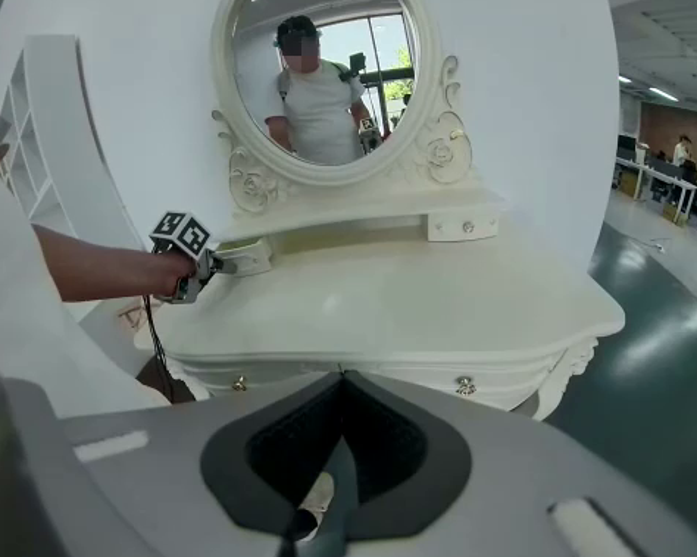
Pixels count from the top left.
If I'm looking through this camera, how far away is point [422, 321] in mm? A rough figure will do. Tell me briefly.
Estimated at 329 mm.
Of the two, the matching small drawer at pixel [463, 224] and point [247, 379], which one is farther back? Tell me briefly.
It would be the matching small drawer at pixel [463, 224].
How far is point [346, 340] from me, looking through this camera in mm? A rough figure will do. Tell me briefly.
The depth is 331 mm.
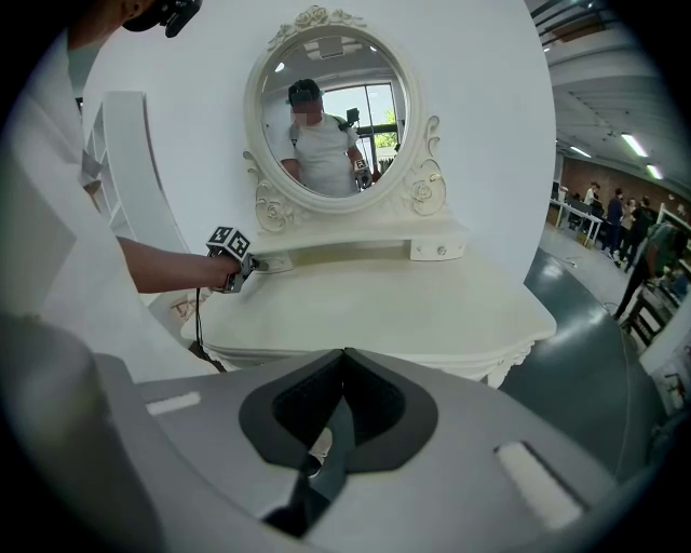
If I'm looking through this camera, how far away is point [438, 332] in mm? A rough figure will do. Tell me briefly.
Estimated at 275 mm.
Of the two, point [254, 216] and point [396, 306], which one is farther back? Tell me briefly.
It would be point [254, 216].
How far is point [279, 176] from me, looking through this camera in mm? A rough figure will do. Tell me briefly.
The depth is 478 mm.
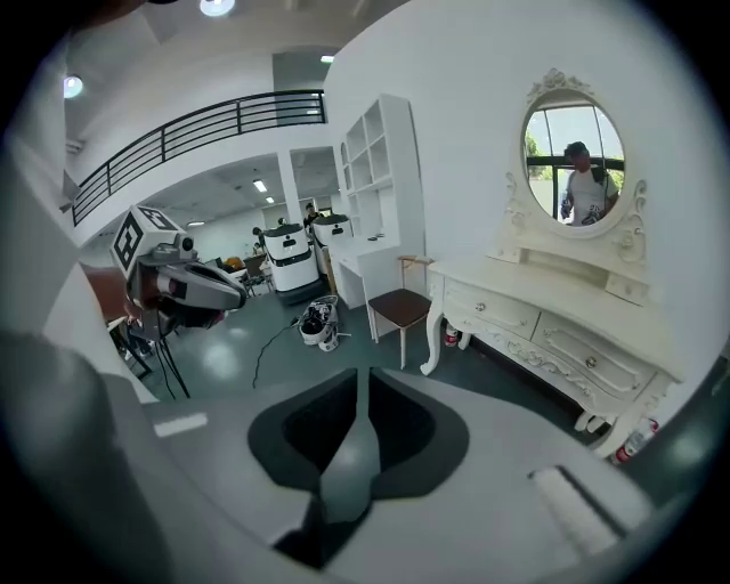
If I'm looking through this camera, how far away is point [386, 235] in mm? A rough figure will do. Tell me briefly.
Estimated at 1831 mm.
Of the two, point [418, 343] and point [477, 248], which one is farther back? Tell me briefly.
It would be point [418, 343].
How far is point [451, 217] from me, looking through this camera in mm? A rough figure will do. Tell me briefly.
The depth is 1094 mm.
